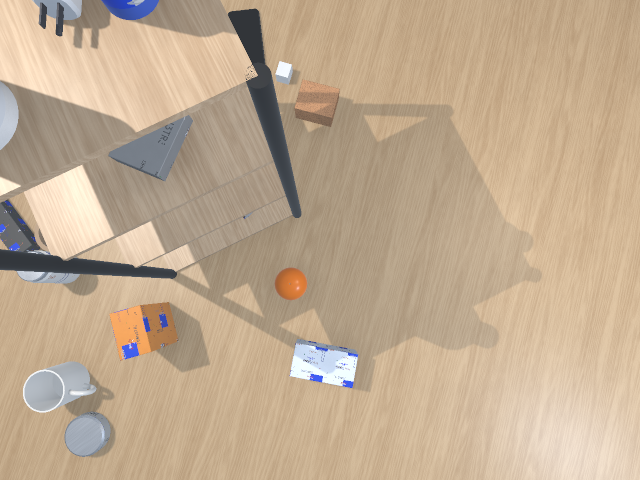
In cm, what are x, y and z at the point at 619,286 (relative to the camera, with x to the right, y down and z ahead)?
(67.9, 10.5, 102.7)

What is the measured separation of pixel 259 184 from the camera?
31.78 inches

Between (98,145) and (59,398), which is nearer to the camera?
(98,145)

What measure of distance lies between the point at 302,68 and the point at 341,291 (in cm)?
53.4

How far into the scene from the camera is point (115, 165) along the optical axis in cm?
58.0

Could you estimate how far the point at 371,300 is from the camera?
102.1cm

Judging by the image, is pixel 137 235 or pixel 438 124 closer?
pixel 137 235

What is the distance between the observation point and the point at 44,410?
900mm

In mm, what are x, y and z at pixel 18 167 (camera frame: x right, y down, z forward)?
(-234, -56, 351)

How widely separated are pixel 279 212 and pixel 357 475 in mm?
601

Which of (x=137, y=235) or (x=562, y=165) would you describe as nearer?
(x=137, y=235)

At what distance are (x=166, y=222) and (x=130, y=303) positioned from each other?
0.319 meters

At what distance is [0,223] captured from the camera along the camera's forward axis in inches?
39.12

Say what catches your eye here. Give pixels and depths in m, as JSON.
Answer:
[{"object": "mug", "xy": [50, 386], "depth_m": 0.985}, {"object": "can", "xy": [87, 434], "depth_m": 0.954}]

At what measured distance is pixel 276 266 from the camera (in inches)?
40.45

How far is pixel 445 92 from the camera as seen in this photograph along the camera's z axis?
1071 mm

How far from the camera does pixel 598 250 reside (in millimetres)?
1035

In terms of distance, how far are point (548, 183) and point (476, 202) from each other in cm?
17.5
